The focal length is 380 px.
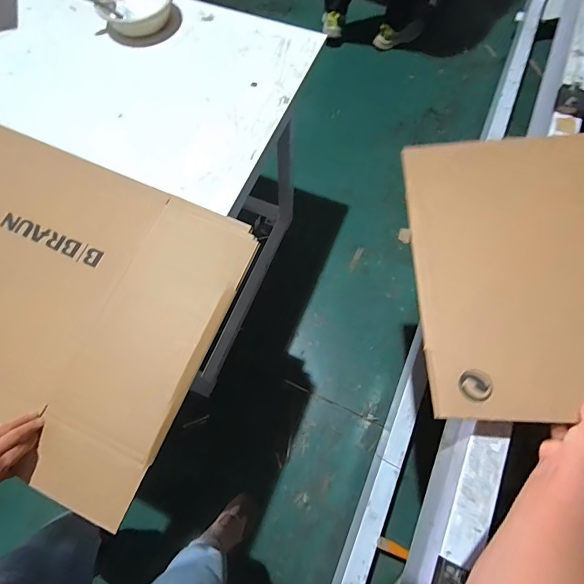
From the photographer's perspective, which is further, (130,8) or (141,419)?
(130,8)

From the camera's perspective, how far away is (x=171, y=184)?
78.1cm

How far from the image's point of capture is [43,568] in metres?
0.57

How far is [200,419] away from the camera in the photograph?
4.273ft

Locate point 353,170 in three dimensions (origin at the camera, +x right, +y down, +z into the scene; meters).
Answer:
(0.274, -0.545, 1.692)

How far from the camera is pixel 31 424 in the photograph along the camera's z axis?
1.839ft

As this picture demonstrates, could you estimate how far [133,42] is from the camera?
952 mm

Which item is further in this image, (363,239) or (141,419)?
(363,239)

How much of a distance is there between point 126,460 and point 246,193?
0.57 meters

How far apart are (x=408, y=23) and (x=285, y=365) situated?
5.587 feet

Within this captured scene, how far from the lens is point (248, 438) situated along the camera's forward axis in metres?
1.30

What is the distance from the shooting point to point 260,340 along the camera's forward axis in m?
1.41

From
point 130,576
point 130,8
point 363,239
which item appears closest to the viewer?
point 130,8

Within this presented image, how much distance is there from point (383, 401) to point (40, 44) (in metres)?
1.47

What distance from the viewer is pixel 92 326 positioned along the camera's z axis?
2.173 ft

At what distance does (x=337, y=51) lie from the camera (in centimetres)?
194.3

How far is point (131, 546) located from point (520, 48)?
229.8cm

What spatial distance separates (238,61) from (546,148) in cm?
69.5

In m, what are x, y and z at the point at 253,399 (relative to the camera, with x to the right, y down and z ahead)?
(-0.133, 0.363, 1.324)

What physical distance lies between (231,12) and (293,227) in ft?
2.94

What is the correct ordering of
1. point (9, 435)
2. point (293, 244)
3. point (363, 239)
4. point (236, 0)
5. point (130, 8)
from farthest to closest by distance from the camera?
point (236, 0) → point (293, 244) → point (363, 239) → point (130, 8) → point (9, 435)

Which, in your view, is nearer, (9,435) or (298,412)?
(9,435)

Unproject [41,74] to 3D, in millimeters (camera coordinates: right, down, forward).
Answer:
(-635, -552, 910)
